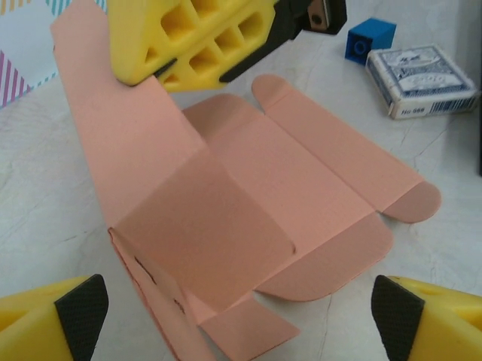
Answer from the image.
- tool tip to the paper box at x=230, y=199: 3.3 centimetres.
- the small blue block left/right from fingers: 14.0 centimetres right.
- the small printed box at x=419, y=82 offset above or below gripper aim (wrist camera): 3.8 centimetres up.
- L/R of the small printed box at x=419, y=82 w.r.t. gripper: Right.
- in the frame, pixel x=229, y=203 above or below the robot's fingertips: Above.
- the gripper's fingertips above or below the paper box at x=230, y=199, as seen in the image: Below.
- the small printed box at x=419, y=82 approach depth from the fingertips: 20.2 centimetres.
